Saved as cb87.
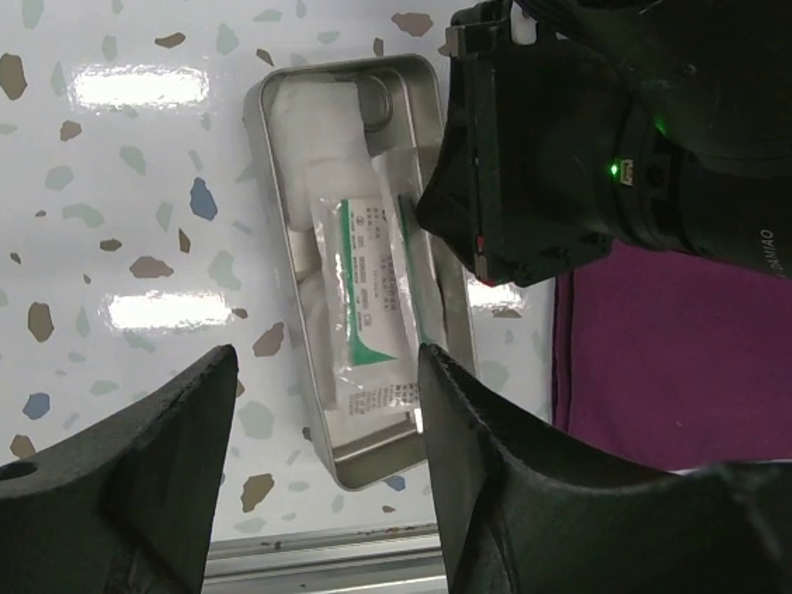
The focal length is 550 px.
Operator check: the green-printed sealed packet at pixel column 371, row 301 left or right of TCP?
right

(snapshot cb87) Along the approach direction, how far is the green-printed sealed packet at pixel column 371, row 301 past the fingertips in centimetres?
~7.9 centimetres

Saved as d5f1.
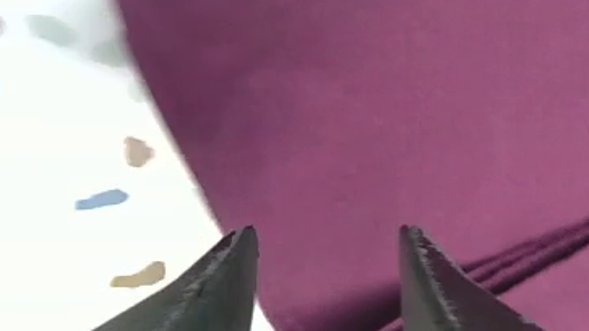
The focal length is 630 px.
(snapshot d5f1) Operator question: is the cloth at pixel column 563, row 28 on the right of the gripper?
yep

